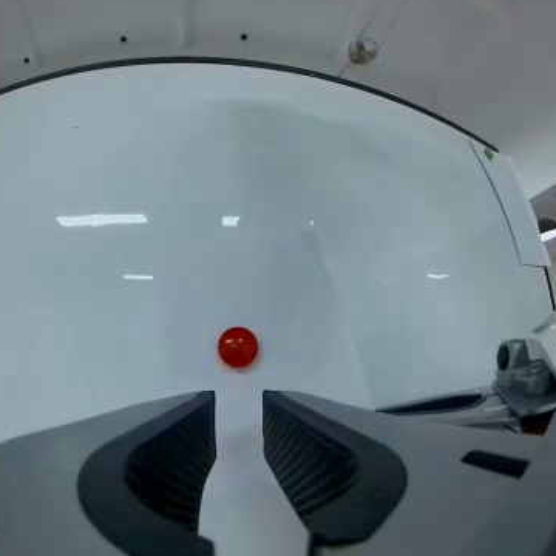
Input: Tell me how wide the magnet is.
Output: 3.0 cm
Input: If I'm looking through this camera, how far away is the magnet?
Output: 16.6 cm
